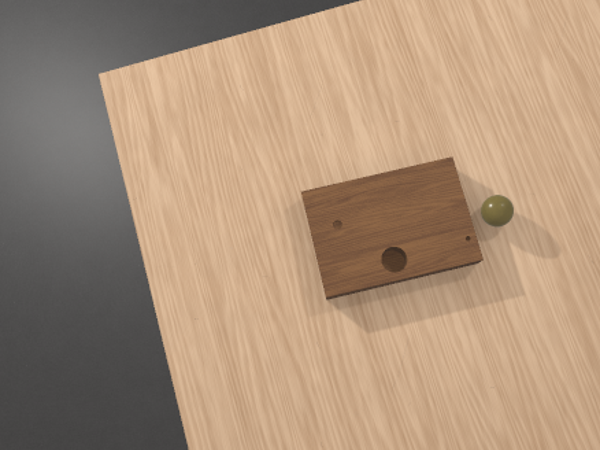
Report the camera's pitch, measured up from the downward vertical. 14°
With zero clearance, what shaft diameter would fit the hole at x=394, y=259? 3.2 centimeters
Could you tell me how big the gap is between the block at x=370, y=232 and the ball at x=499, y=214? 1.7 centimeters
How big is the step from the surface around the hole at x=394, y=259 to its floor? 2.5 centimeters
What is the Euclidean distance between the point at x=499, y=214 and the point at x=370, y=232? 15.7 centimeters
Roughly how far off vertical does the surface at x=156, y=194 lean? 90°
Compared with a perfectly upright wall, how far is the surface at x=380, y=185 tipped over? 90°
